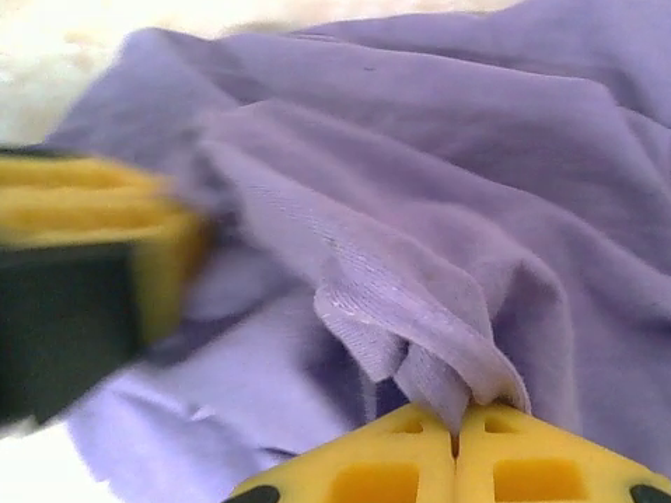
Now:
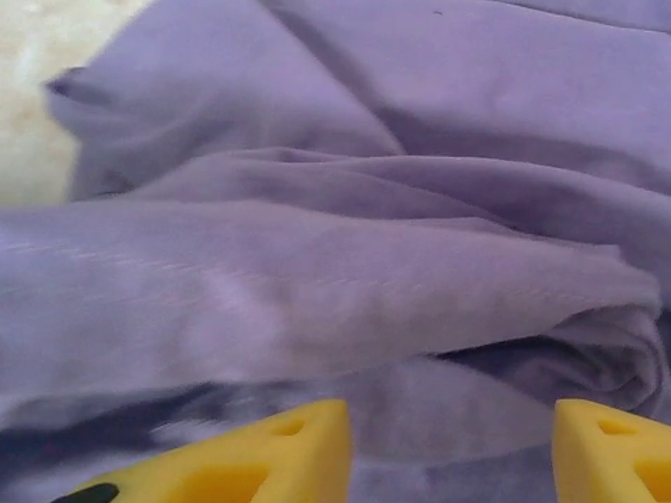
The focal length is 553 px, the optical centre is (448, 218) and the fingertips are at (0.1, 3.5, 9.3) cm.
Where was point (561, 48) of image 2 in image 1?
[488, 99]
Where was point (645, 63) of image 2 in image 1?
[568, 111]
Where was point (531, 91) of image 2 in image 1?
[460, 144]
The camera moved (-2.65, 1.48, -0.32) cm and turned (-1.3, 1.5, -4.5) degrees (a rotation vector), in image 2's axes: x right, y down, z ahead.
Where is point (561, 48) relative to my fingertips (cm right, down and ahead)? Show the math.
Same point in image 1: (488, 99)
Lens distortion: small
With the camera's turn undone = (488, 99) rotated by (1.3, -1.5, 4.5) degrees = (483, 89)
Disparity in x = 483 − 561 = -78 px
Pixels from centre = 483 − 448 = 35 px
Depth = (focal length × move right − pixels from centre × move ahead) / disparity = (553 × (-2.65) − 35 × (-0.32)) / (-78) = (-1465.45 − (-11.2)) / (-78) = -1454.25 / (-78) = 18.6 cm
Right of the camera = (x − centre x) × depth / focal length = (561 − 448) × 18.6 / 553 = 3.8 cm
Down from the camera = (y − centre y) × depth / focal length = (48 − 218) × 18.6 / 553 = -5.7 cm
Offset = (right, down, depth) − fingertips = (3.8, -5.7, 18.6) − (0.1, 3.5, 9.3) = (3.7, -9.2, 9.3) cm
If I closed now, would that point be between the fingertips? no
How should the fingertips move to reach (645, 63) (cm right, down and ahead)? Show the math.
Same point in image 1: (568, 111)
Lens distortion: small
With the camera's turn undone = (568, 111) rotated by (1.3, -1.5, 4.5) degrees = (562, 108)
Disparity in x = 562 − 645 = -83 px
Pixels from centre = 562 − 448 = 114 px
Depth = (focal length × move right − pixels from centre × move ahead) / disparity = (553 × (-2.65) − 114 × (-0.32)) / (-83) = (-1465.45 − (-36.48)) / (-83) = -1428.97 / (-83) = 17.2 cm
Right of the camera = (x − centre x) × depth / focal length = (645 − 448) × 17.2 / 553 = 6.1 cm
Down from the camera = (y − centre y) × depth / focal length = (63 − 218) × 17.2 / 553 = -4.8 cm
Offset = (right, down, depth) − fingertips = (6.1, -4.8, 17.2) − (0.1, 3.5, 9.3) = (6.0, -8.3, 7.9) cm
If I closed now, would that point be between the fingertips? no
